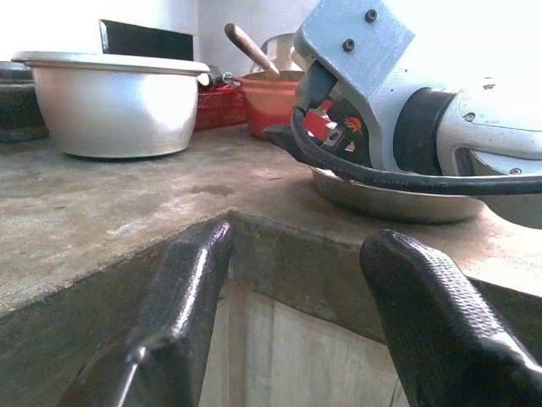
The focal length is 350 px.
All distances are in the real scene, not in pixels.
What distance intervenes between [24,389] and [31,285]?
5.3 centimetres

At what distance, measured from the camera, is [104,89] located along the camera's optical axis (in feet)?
1.257

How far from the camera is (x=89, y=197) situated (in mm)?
310

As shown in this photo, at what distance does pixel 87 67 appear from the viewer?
366 millimetres

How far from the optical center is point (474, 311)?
0.200 ft

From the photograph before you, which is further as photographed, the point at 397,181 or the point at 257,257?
the point at 257,257

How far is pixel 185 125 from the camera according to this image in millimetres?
473

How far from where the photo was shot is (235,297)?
0.327 metres

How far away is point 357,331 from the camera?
26.9cm

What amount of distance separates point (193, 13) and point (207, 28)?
0.050m

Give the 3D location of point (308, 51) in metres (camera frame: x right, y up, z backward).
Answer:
(0.017, 0.073, -0.167)

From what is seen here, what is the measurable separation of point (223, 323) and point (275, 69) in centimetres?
36.4

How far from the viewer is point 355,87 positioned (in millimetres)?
170

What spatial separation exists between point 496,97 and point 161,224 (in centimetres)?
22.8

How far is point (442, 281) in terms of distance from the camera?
0.224 feet

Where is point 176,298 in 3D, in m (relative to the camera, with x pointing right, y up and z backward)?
(-0.018, -0.017, -0.061)

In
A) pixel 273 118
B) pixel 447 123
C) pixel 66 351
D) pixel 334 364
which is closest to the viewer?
pixel 447 123

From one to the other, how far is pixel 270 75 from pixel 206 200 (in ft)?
0.934

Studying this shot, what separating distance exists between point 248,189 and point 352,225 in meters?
0.121

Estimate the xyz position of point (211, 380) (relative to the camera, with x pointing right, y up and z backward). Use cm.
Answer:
(-6.3, -17.7, -33.6)

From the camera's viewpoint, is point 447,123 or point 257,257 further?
point 257,257

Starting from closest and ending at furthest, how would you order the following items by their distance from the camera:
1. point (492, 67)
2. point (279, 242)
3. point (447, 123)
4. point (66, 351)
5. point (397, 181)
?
point (397, 181) < point (447, 123) < point (66, 351) < point (279, 242) < point (492, 67)
